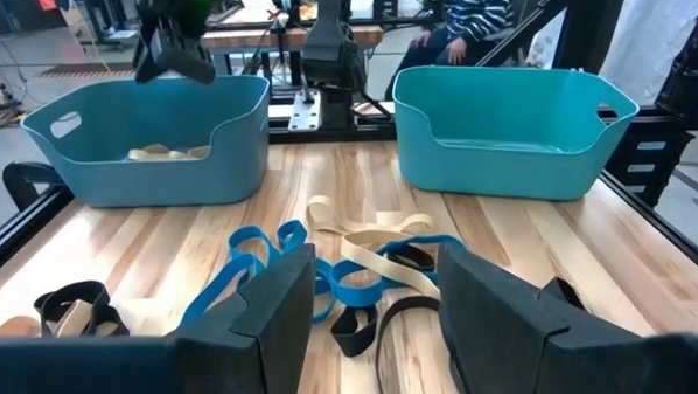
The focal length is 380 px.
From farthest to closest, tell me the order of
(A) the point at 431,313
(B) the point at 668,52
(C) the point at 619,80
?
(C) the point at 619,80
(B) the point at 668,52
(A) the point at 431,313

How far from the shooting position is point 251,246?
41.8 cm

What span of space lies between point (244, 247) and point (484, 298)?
1.216ft

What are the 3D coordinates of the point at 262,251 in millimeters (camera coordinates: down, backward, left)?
(59, -410, 94)

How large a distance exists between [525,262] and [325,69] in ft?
1.248

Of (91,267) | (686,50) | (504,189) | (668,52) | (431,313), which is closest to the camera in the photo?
(431,313)

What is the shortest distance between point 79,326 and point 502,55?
24.13 inches

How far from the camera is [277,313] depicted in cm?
6.6

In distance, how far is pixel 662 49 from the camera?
2.273m

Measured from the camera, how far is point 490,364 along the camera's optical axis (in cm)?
7.6

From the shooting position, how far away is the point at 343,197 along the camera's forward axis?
1.639ft

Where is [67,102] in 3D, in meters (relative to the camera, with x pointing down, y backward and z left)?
(-0.127, -0.500, 0.378)

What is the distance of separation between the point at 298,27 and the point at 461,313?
1.657m

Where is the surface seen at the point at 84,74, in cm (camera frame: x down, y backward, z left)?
(-135.1, -410.4, 291.3)

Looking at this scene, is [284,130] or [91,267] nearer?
[91,267]

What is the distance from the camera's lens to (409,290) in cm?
35.8

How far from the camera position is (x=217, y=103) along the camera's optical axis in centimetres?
58.7

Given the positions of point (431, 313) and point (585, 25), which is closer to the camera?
point (431, 313)

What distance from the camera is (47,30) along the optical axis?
4958 mm

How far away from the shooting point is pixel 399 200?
0.491 m

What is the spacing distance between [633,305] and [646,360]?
38.0cm

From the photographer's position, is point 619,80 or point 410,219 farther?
point 619,80

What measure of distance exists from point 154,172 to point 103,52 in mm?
5646
